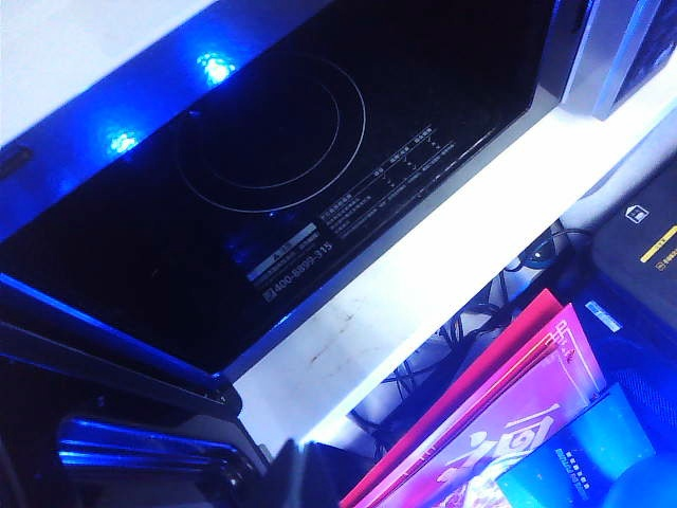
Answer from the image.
distance from the point at 568,334 to the point at 533,401 (cm): 9.8
3D dist the point at 654,279 to the point at 554,450 (cm): 28.5
viewer distance to the point at 20,193 (cm): 14.1
